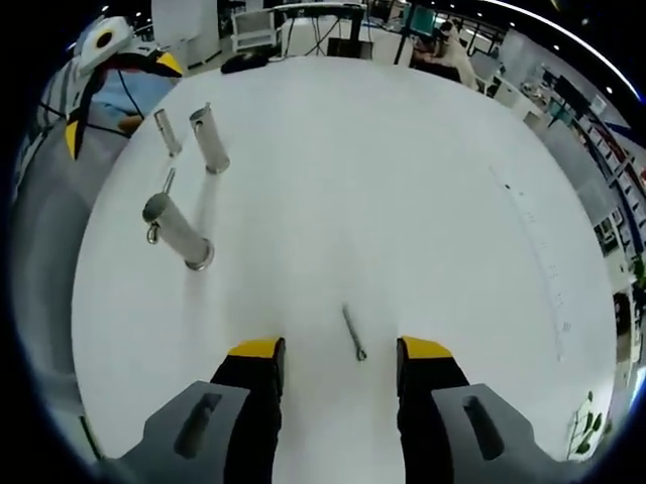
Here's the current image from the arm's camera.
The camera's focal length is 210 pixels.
Q: camera to point (195,297) distance pls
Reply in plain English.
A: From where the picture was taken, point (195,297) is about 4.9 in away.
Q: Please report the distance between the lens and point (325,97). Reply in plain English.
A: From the look of it, point (325,97) is 10.3 in from the camera.
Q: Estimate how far from the lens point (226,257) is. Reply in plain English.
A: Point (226,257) appears at a camera distance of 5.6 in.
Q: Give me the depth of point (380,253). Reply in plain English.
A: The range from the camera to point (380,253) is 6.1 in.
Q: If I'm looking through this camera, how far away is point (398,119)? Reply in plain English.
A: From the viewpoint of this photo, point (398,119) is 10.0 in away.
Q: Along the viewing direction, how far away is point (295,95)? Reply in plain English.
A: From the viewpoint of this photo, point (295,95) is 10.2 in away.
Q: Distance between point (195,297) and point (380,253) please
Reply in plain English.
A: A straight line from point (195,297) to point (380,253) would be 5.5 in long.
Q: Point (245,72) is how far from the camera? Reply in plain English.
A: Point (245,72) is at a depth of 12.5 in.
